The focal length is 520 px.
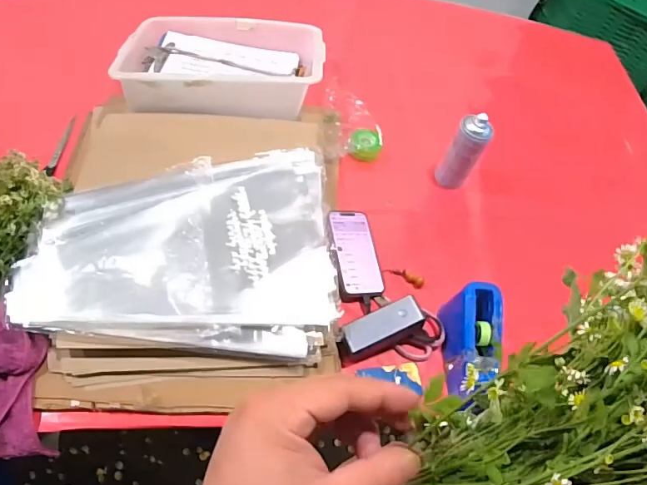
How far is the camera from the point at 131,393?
0.705 meters

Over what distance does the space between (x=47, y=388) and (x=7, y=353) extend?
0.284ft

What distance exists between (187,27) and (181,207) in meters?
0.524

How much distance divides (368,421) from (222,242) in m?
0.532

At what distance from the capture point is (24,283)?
2.295ft

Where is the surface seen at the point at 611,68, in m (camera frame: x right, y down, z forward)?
(0.937, -0.638, 1.483)

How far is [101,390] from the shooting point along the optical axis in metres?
0.695

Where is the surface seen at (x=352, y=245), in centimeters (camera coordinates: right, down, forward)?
(5.1, 0.5, 89.3)

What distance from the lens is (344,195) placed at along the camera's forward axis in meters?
1.048

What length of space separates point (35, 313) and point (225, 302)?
303mm

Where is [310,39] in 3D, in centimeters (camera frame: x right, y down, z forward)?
(-4.3, -45.7, 109.0)

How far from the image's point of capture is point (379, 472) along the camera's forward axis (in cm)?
22.5

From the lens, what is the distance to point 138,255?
71.9 centimetres

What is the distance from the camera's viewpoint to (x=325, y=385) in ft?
0.824

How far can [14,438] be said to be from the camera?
0.657 m

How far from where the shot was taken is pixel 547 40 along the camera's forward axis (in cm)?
152.5

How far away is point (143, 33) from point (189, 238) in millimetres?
514
